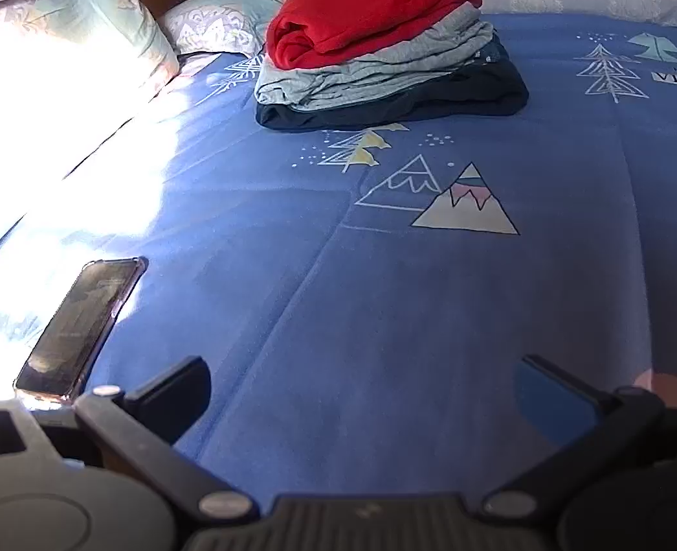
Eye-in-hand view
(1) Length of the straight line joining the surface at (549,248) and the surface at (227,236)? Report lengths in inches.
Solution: Around 11.2 inches
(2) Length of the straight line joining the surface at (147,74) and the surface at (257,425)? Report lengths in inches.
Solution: Around 29.4 inches
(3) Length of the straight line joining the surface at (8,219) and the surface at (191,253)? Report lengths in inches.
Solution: Around 14.6 inches
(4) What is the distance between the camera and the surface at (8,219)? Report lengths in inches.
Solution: Around 22.7 inches
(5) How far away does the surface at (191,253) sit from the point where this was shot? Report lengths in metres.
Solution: Around 0.441 metres
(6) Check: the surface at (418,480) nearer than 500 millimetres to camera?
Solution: Yes
